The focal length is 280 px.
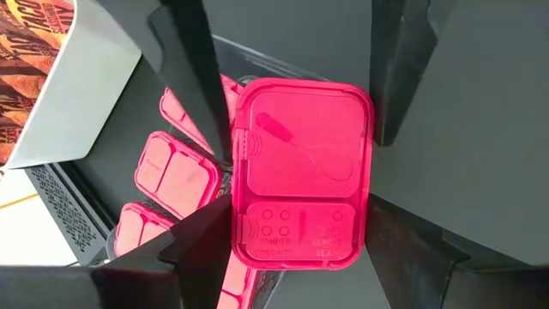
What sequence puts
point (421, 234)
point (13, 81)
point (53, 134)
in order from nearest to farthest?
point (421, 234)
point (13, 81)
point (53, 134)

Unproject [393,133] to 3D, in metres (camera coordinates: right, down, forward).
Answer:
(0.038, -0.008, 0.090)

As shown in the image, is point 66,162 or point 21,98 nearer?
point 21,98

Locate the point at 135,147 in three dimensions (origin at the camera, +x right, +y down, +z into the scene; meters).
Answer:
(-0.163, -0.012, 0.318)

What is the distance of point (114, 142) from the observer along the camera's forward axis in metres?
0.33

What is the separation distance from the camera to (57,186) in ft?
1.10

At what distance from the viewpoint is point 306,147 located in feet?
0.30

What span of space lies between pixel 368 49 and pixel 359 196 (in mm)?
173

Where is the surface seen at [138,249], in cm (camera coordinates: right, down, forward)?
(-3.2, 2.1, 6.4)

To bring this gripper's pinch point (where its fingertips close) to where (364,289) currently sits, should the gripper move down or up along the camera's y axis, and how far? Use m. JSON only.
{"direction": "down", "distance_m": 0.092}

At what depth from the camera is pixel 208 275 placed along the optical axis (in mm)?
66

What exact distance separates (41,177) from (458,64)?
46.1 centimetres

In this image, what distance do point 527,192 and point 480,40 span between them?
0.11 m

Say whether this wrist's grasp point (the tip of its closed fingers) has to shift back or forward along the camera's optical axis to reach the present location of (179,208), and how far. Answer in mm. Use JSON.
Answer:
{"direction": "forward", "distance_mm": 80}

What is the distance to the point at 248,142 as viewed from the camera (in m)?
0.09

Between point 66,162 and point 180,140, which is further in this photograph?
point 66,162

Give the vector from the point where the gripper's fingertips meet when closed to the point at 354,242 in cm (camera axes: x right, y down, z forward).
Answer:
(1.7, 1.0, -1.4)

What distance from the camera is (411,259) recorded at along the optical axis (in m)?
0.07

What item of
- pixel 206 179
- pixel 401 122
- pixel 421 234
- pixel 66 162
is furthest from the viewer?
pixel 66 162

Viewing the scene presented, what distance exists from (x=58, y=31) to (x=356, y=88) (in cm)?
29.9

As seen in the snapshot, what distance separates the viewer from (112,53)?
277mm

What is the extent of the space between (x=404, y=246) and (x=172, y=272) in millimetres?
58

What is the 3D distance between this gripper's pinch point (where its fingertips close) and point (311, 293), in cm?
17.4

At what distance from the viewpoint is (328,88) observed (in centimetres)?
9.1

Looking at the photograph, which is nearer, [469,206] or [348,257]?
[348,257]

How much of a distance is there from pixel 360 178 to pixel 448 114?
0.514ft

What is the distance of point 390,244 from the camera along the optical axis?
81 millimetres
